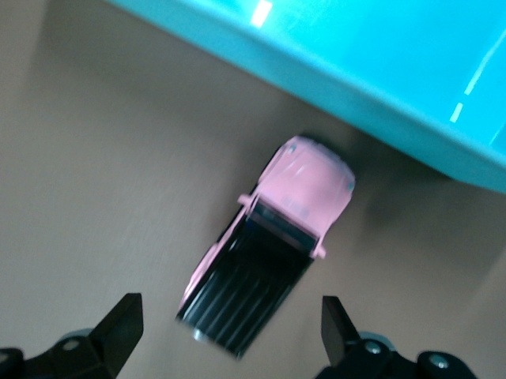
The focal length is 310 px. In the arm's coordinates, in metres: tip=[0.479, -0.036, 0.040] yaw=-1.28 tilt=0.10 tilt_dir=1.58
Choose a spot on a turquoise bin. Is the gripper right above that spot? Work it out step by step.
Turquoise bin: pixel (409, 71)
Spot straight below the gripper: (237, 295)
Error right in the image ~ 0.107 m
Error up in the image ~ 0.132 m
Image right, in the arm's axes = (cos(yaw), sin(yaw)) = (cos(-1.28), sin(-1.28)) = (0.287, -0.958)
Image up, in the arm's axes = (-sin(yaw), cos(yaw)) = (0.958, 0.287)
Move = error right * image right + error up * image up = 0.107 * (0.287, -0.958) + 0.132 * (0.958, 0.287) = (0.157, -0.065) m
Target = tip + move = (0.479, -0.036) + (0.157, -0.065) = (0.636, -0.101) m
Distance to move = sqrt(0.157**2 + (-0.065)**2) = 0.170 m
Lined up (within 0.02 m)? 0.170 >= 0.02, so no
